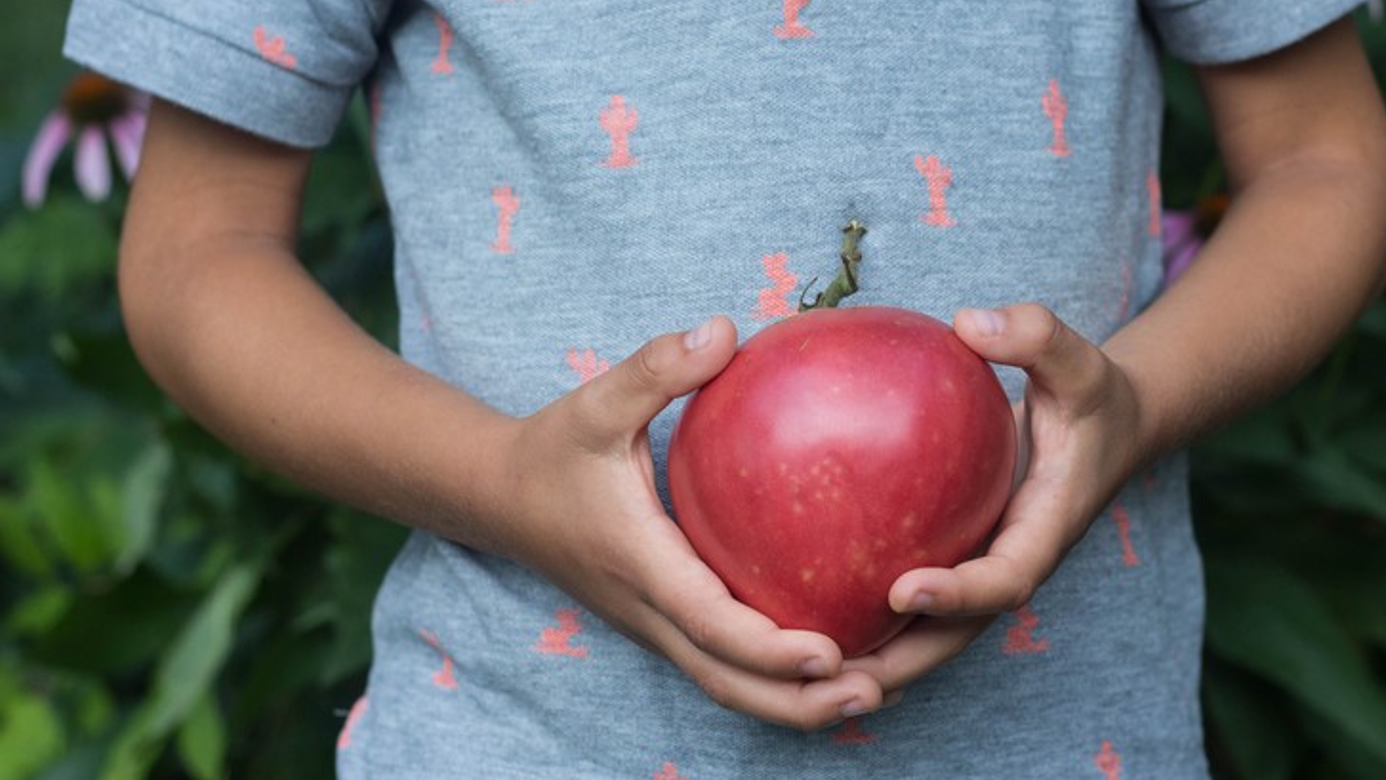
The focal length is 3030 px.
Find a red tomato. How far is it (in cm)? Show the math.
Position in the image: (841, 464)
Endpoints: (708, 563), (986, 365)
Apparent span = √((986 - 708)² + (563 - 365)²) = 341 px
Real span ≈ 10.5 cm
Depth = focal length × real span / apparent span = 3030 × 10.5 / 341 = 93.3 cm
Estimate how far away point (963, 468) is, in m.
0.931
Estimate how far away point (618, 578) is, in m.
0.946
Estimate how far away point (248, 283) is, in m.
1.098
